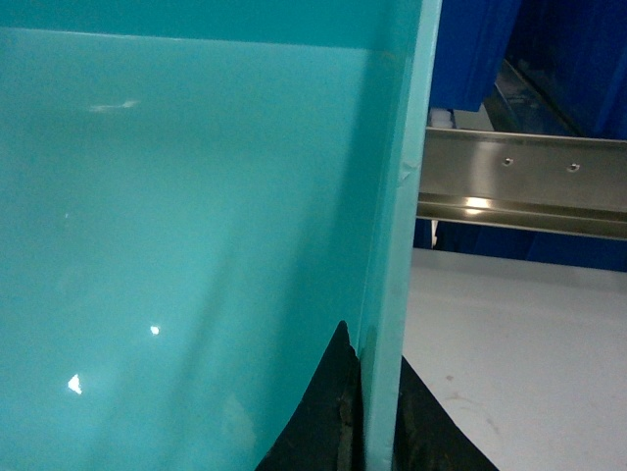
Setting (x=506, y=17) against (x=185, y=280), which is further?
(x=506, y=17)

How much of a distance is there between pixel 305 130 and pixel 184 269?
0.285 feet

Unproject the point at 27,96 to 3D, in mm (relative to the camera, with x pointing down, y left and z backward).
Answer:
(-77, 155, -207)

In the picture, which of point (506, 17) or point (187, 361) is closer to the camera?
point (187, 361)

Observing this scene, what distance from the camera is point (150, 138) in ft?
0.641

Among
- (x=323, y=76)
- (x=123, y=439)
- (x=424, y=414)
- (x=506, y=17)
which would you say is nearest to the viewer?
(x=424, y=414)

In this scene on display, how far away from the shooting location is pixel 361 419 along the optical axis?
74 mm

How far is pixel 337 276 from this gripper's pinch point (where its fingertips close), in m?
0.071

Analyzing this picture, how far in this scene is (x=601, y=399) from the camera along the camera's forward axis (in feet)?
1.229

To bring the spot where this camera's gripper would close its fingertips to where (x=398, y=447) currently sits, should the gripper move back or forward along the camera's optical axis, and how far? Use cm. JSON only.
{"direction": "back", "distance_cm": 3.4}

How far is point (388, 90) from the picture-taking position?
0.626 feet

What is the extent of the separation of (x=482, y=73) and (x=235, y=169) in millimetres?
338

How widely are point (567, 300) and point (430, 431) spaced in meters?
0.473

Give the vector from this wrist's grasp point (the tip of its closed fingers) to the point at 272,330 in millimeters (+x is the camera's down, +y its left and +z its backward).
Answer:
(15, 30, -67)

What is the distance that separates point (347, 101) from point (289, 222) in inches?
2.62

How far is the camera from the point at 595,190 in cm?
37.7

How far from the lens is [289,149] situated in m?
0.189

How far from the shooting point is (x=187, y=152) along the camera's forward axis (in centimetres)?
19.2

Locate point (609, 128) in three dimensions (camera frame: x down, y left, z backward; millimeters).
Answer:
(-103, -261, -353)

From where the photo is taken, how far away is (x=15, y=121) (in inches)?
8.04

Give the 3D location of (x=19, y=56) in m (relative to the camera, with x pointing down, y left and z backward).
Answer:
(-0.101, 0.164, -0.213)

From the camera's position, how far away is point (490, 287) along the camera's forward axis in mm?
466

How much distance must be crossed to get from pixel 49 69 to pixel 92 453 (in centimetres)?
19.3

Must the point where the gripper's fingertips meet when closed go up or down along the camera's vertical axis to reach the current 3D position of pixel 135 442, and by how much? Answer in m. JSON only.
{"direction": "down", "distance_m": 0.058}

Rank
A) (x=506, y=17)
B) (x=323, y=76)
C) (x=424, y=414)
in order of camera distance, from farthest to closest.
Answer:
(x=506, y=17), (x=323, y=76), (x=424, y=414)

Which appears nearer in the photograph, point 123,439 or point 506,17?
point 123,439

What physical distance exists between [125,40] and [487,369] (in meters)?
0.406
